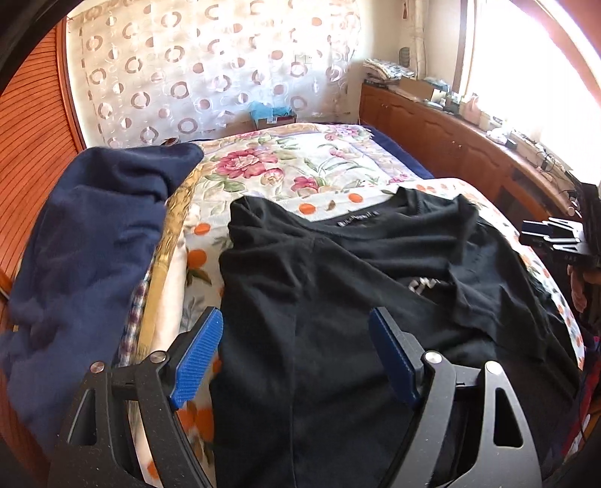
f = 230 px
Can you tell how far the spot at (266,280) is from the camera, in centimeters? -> Estimated at 17.7 cm.
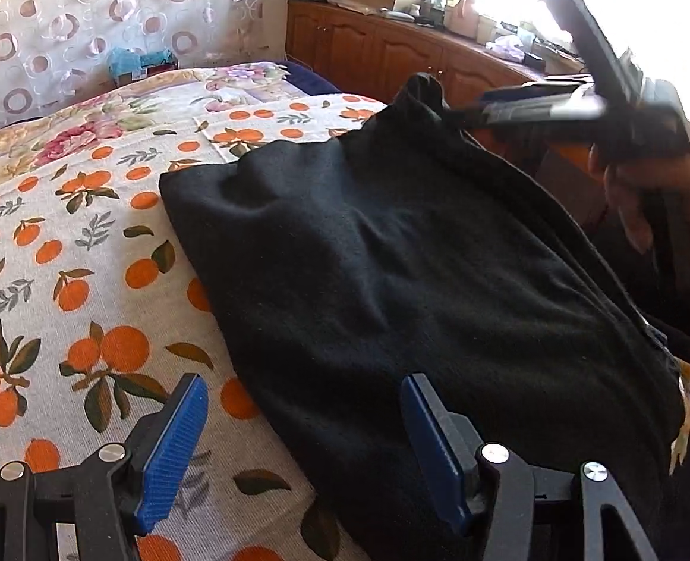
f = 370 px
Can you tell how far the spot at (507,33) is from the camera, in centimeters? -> Estimated at 120.3 cm.
